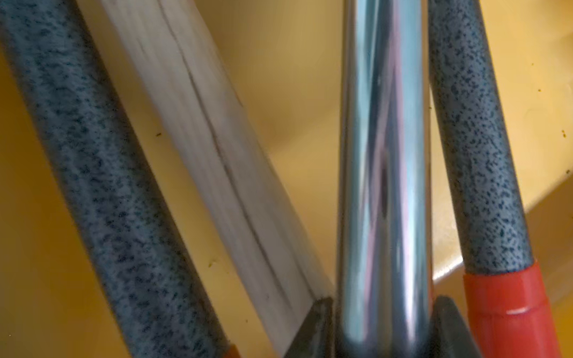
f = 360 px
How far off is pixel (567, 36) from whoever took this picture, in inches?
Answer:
about 5.7 in
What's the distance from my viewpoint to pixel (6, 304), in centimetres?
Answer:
about 12.5 cm
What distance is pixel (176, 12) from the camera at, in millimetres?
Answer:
about 123 mm
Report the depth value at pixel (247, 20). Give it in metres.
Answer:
about 0.167 m
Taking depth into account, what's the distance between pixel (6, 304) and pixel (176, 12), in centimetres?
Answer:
about 8.9 cm
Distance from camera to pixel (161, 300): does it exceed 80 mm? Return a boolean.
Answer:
true
